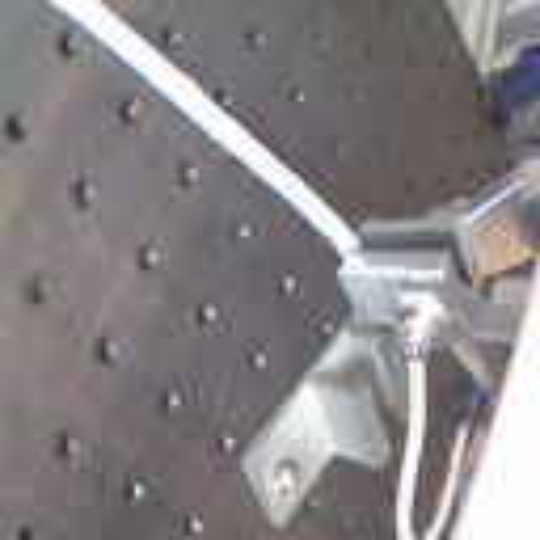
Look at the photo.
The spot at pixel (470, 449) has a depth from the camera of 24.6 centimeters.
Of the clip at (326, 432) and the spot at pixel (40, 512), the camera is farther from the clip at (326, 432).
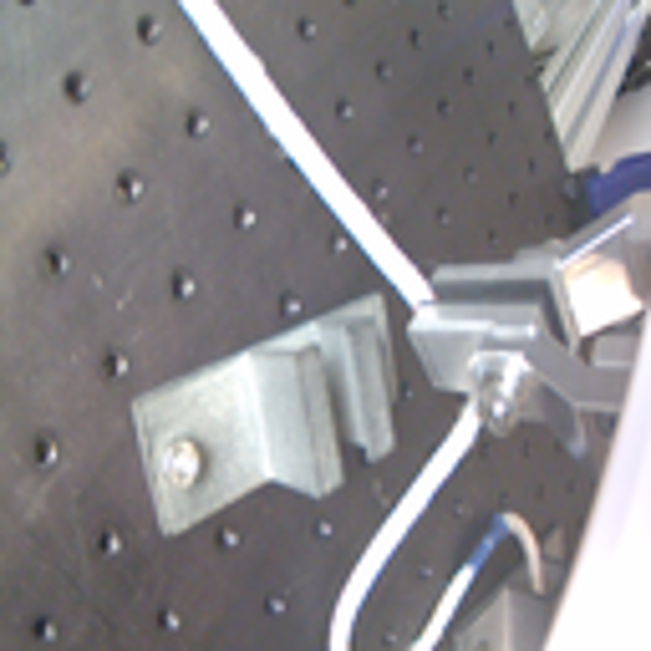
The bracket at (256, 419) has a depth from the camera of 15.3 centimeters.
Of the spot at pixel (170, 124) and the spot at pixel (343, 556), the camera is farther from the spot at pixel (343, 556).
